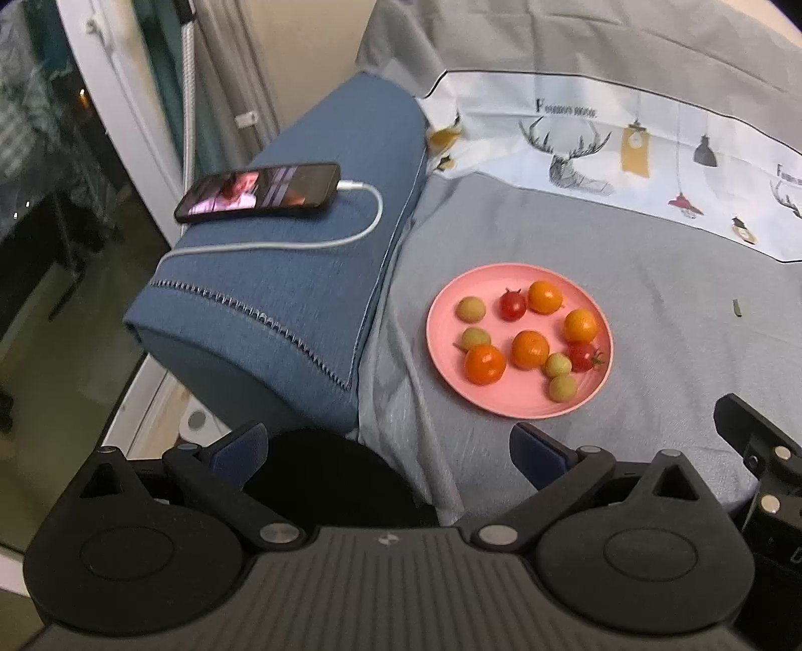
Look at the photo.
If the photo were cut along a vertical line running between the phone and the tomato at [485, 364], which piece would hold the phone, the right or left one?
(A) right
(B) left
(B)
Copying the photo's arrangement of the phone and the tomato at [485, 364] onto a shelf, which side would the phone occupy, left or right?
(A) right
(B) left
(B)
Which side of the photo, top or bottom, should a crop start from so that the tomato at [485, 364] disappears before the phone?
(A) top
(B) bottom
(B)
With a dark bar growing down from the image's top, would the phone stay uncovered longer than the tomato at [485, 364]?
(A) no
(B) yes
(A)
